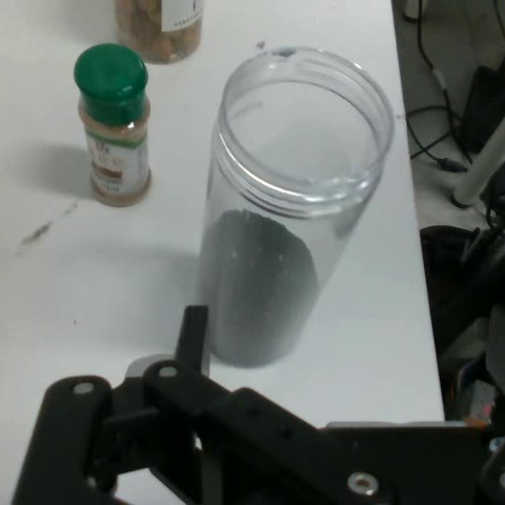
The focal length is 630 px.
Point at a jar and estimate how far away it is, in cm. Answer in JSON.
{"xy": [282, 210], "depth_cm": 21.7}
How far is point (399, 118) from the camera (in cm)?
45.9
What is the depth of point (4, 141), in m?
0.410
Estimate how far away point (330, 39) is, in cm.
49.0
